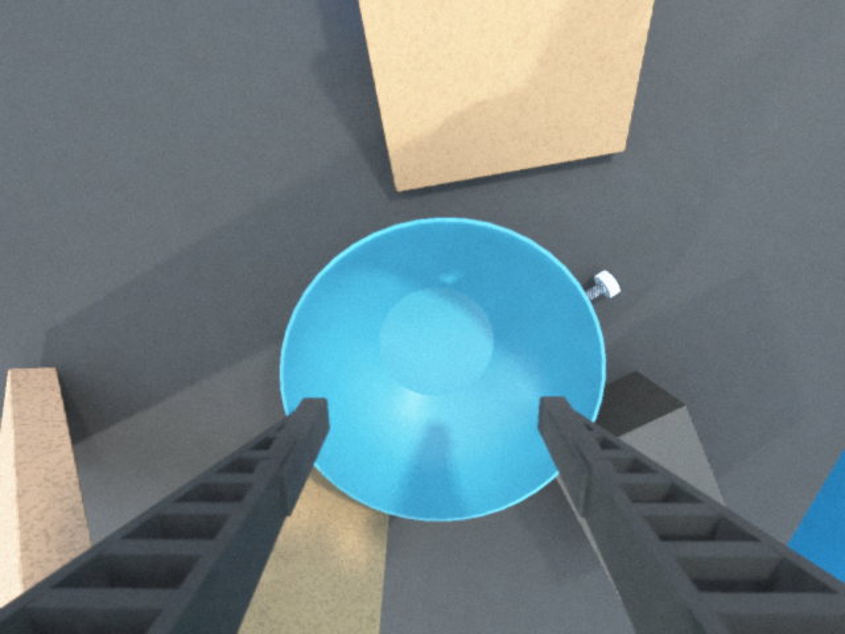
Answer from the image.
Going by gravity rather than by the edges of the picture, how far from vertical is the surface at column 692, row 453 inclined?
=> 90 degrees
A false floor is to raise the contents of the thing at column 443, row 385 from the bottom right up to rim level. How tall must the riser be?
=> 5 cm
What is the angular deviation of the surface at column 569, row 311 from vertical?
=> 18 degrees
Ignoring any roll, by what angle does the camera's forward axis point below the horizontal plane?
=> 76 degrees
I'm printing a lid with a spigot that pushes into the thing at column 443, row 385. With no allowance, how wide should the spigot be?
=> 12 cm
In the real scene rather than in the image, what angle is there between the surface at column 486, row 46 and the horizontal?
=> 27 degrees
